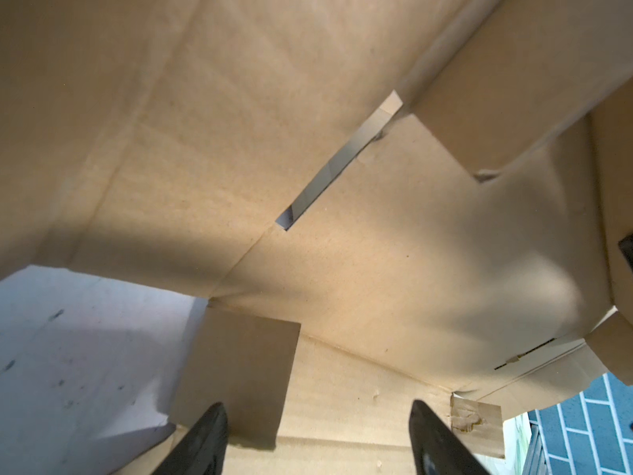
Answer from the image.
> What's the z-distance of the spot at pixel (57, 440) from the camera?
About 0.084 meters.
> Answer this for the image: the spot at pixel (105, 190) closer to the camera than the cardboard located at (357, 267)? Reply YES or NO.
YES
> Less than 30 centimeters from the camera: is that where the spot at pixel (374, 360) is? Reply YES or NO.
YES
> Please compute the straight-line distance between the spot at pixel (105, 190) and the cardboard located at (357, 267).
Close to 0.097 meters.
